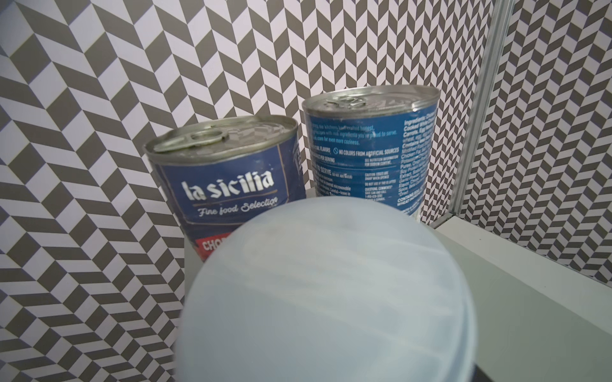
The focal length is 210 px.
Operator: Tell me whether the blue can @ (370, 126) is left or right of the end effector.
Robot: Right.
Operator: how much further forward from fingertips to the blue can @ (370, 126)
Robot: 5.1 cm.
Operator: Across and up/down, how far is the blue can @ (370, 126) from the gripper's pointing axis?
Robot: Right by 2.2 cm, then up by 7.4 cm.
